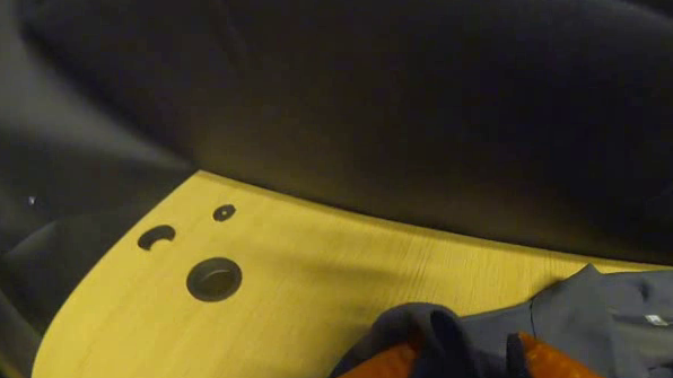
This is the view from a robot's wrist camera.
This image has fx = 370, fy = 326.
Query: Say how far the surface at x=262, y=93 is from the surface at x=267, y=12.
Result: 68 millimetres
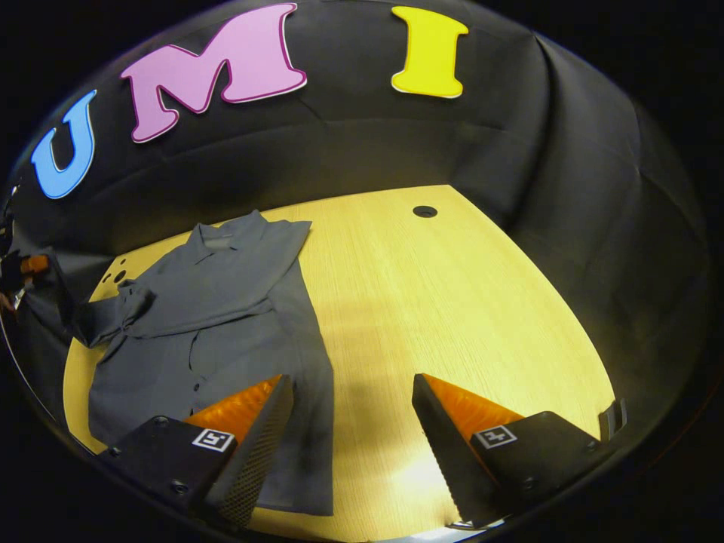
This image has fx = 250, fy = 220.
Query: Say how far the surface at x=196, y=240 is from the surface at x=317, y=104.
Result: 446 millimetres
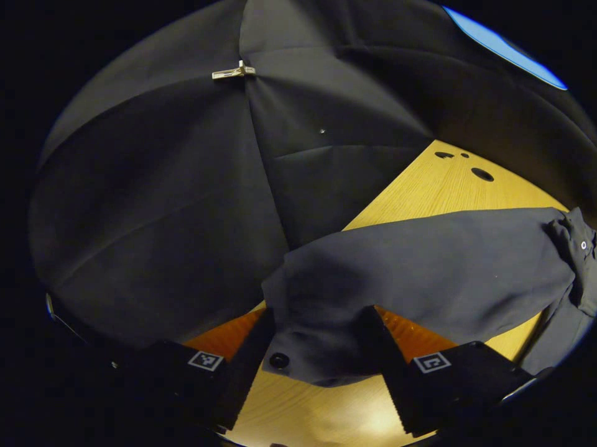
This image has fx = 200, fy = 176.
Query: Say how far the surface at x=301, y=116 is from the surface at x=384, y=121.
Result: 205 millimetres
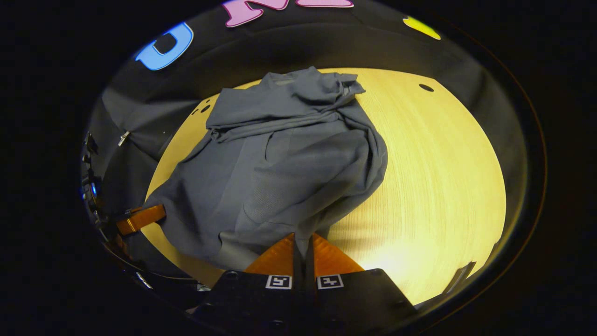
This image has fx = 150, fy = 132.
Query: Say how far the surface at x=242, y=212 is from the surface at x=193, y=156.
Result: 216 millimetres
